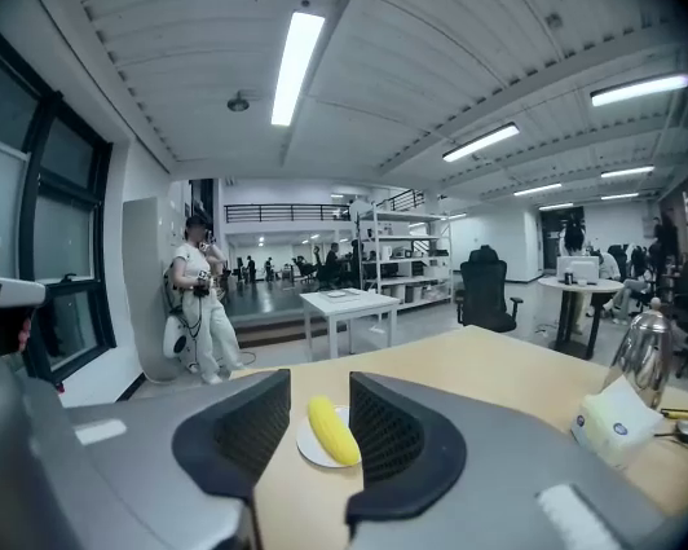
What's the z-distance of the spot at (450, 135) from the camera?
2.18 m
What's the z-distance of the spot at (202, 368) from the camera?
1.43 m
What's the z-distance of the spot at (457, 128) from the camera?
2.05 m
